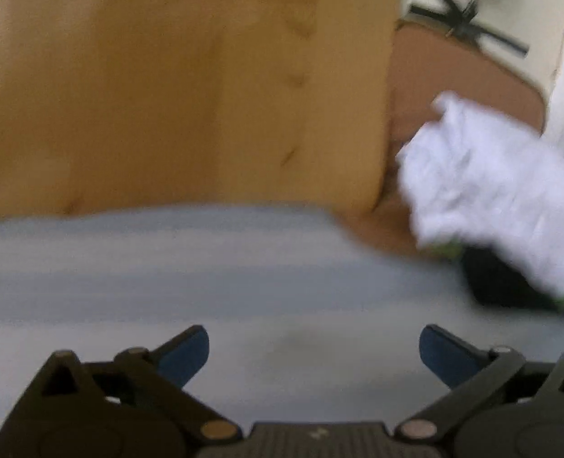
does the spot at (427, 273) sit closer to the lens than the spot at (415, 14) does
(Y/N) Y
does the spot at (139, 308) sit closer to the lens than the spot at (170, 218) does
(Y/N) Y
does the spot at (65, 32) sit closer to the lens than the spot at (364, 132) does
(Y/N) Y
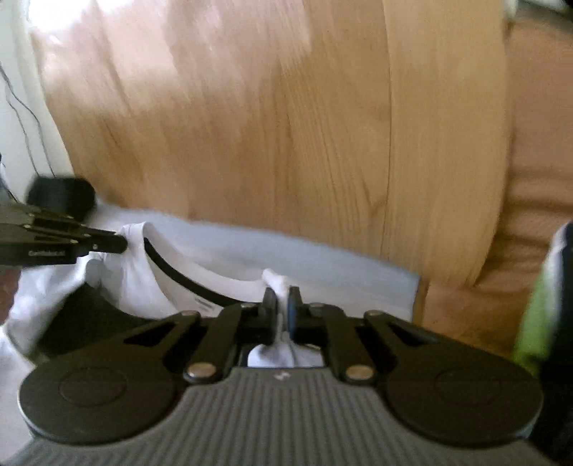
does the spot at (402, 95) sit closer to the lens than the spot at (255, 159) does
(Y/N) Y
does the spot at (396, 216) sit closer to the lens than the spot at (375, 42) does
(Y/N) N
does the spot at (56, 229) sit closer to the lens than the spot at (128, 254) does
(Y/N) Y
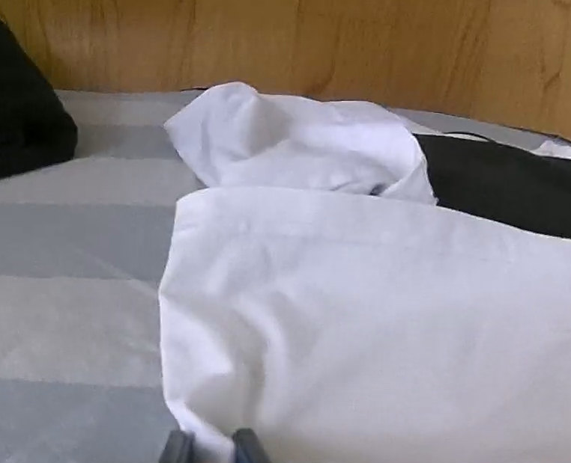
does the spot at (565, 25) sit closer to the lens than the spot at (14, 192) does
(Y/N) N
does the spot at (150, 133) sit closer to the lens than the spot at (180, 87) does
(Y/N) Y
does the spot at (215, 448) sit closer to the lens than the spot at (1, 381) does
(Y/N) Y
